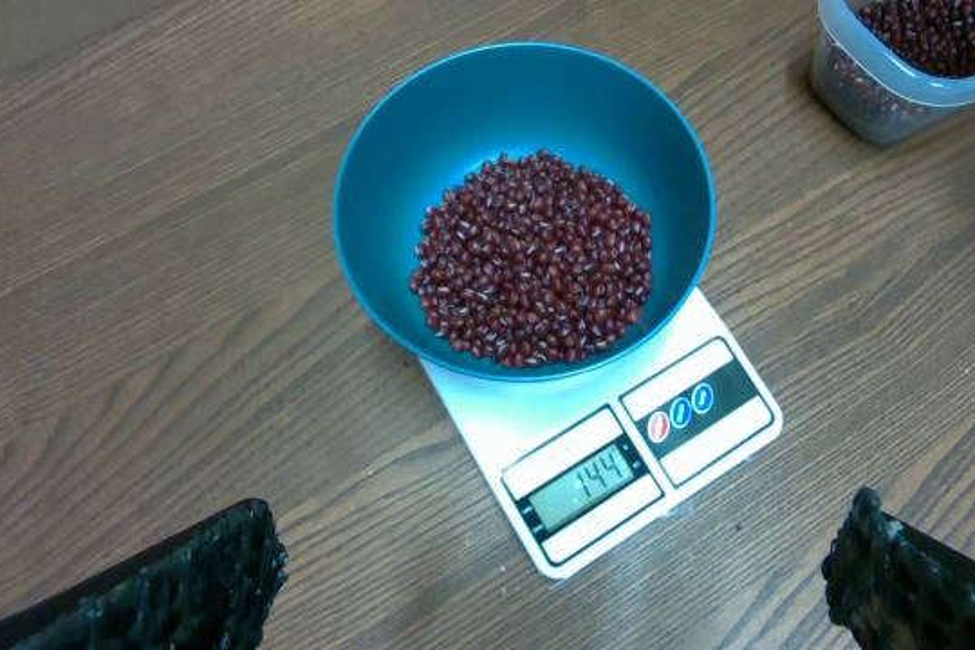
Q1. What do the fingertips have to move, sideways, up/down and forward/back, to reach the bowl at (x=519, y=98)?
a) left by 0.03 metres; down by 0.04 metres; forward by 0.26 metres
b) left by 0.03 metres; up by 0.04 metres; forward by 0.26 metres
c) right by 0.03 metres; up by 0.04 metres; forward by 0.26 metres
d) right by 0.03 metres; down by 0.04 metres; forward by 0.26 metres
A1. b) left by 0.03 metres; up by 0.04 metres; forward by 0.26 metres

Q2. Tell me the gap between the fingertips and the scale at (x=598, y=445).
a) 0.13 metres
b) 0.22 metres
A2. b) 0.22 metres

Q3. What is the depth gap between the gripper fingertips and the display at (x=584, y=486), along the approach direction only?
a) 0.70 metres
b) 0.17 metres
c) 0.34 metres
d) 1.45 metres
A3. b) 0.17 metres

Q4. Could you work out how far sideways the hand has to go to line up with the display at (x=584, y=486)? Round it.
A4. Right by 0.01 metres

